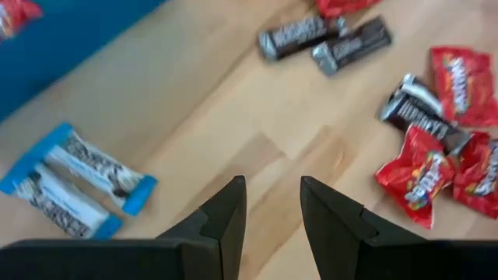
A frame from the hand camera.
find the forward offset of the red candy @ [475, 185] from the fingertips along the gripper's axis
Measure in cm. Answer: 11.6 cm forward.
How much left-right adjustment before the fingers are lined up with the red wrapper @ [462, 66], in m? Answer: Maybe 0.207 m to the right.
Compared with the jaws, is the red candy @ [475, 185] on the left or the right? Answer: From what I can see, right.
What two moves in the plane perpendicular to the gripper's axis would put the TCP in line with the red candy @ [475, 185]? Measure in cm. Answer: Go 20.5 cm to the right and 6.6 cm down.
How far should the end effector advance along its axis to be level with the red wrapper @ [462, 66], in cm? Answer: Estimated 17.3 cm.
